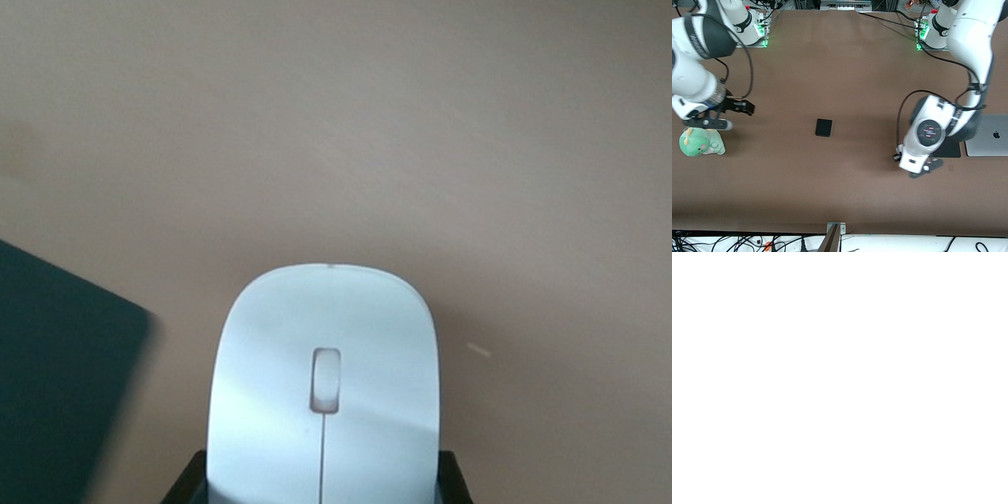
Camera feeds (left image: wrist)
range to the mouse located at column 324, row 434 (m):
0.132
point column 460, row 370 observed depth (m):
0.277
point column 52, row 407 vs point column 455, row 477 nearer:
point column 455, row 477
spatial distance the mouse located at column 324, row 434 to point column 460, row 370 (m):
0.160
